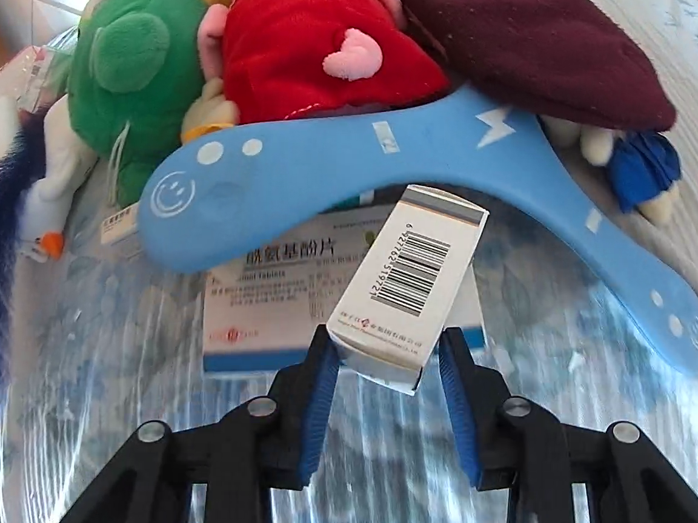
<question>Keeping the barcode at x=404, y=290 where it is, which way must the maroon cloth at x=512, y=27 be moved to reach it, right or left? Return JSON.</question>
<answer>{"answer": "left"}</answer>
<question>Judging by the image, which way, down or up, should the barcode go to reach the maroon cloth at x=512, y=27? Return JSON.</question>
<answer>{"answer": "up"}</answer>
